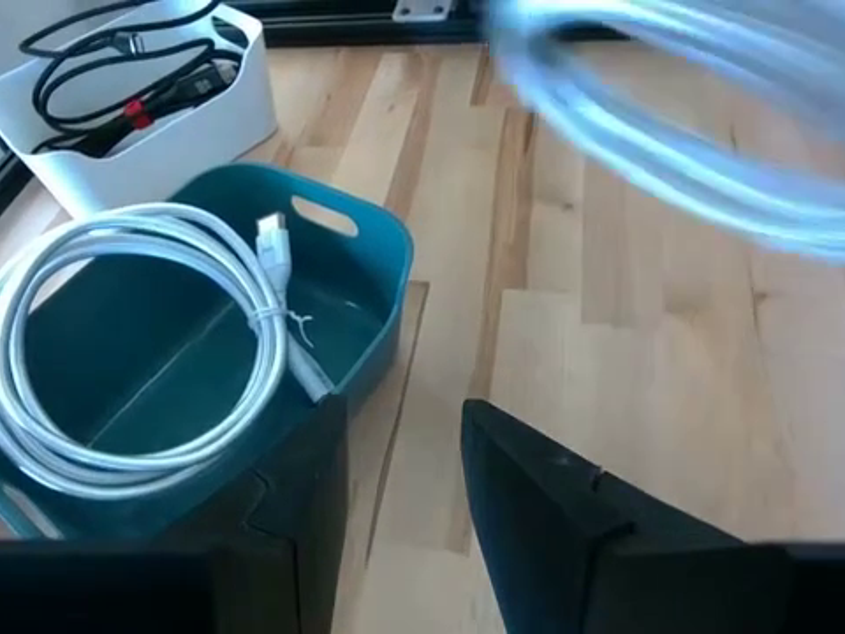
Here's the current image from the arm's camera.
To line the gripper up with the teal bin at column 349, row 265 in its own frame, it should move 13 millimeters to the left and 25 millimeters down.
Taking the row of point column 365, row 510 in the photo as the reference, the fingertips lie above it.
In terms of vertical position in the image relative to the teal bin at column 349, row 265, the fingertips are further down.
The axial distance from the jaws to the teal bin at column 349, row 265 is 221 millimeters.
